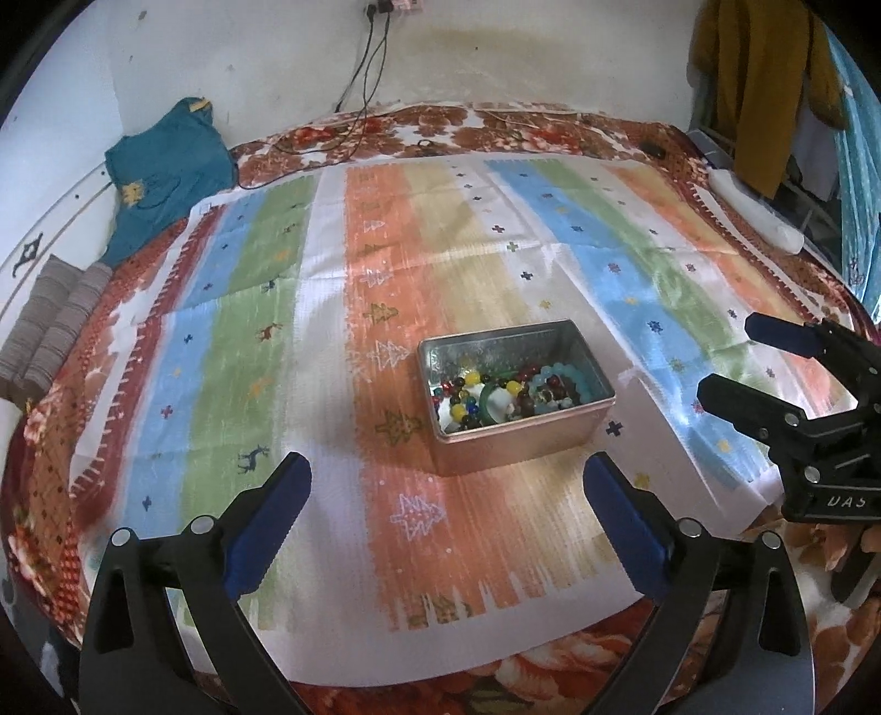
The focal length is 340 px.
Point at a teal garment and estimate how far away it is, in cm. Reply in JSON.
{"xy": [203, 167], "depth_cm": 60.6}
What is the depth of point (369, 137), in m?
0.764
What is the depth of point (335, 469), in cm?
26.0
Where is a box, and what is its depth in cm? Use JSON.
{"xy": [502, 351], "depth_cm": 30.0}
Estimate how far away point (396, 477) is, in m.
0.261
